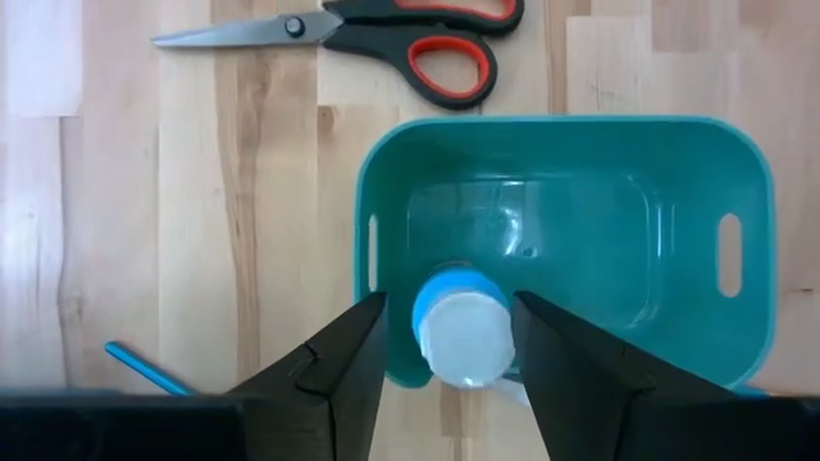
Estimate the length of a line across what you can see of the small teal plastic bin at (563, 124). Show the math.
Actual span ≈ 15.6 cm
Opposite edges: (354, 252), (774, 252)
Apparent span = 774 - 354 = 420 px
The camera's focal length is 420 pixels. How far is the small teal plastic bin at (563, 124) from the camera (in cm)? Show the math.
Depth = focal length * actual span / apparent span = 420 * 15.6 / 420 = 15.6 cm
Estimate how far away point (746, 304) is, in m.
0.159
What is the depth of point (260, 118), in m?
0.222
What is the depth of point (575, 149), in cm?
18.2
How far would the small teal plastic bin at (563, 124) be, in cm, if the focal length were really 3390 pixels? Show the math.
Depth = focal length * actual span / apparent span = 3390 * 15.6 / 420 = 125.9 cm
